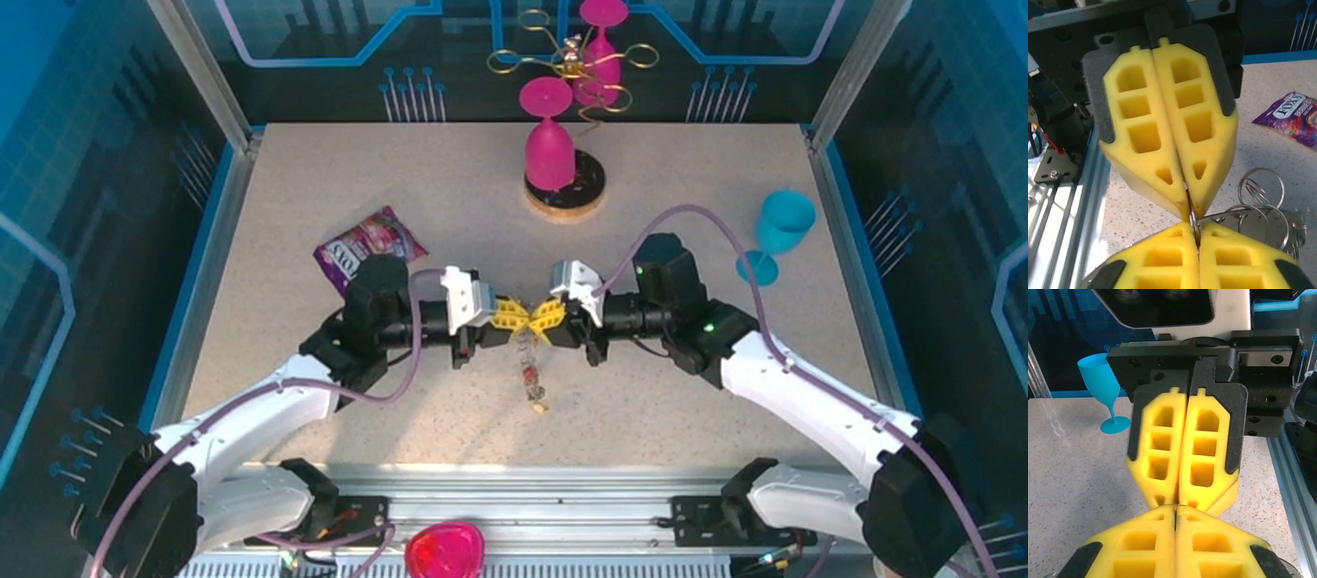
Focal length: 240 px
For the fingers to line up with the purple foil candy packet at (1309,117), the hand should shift 20.6 cm right.
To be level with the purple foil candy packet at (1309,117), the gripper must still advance 34.4 cm.
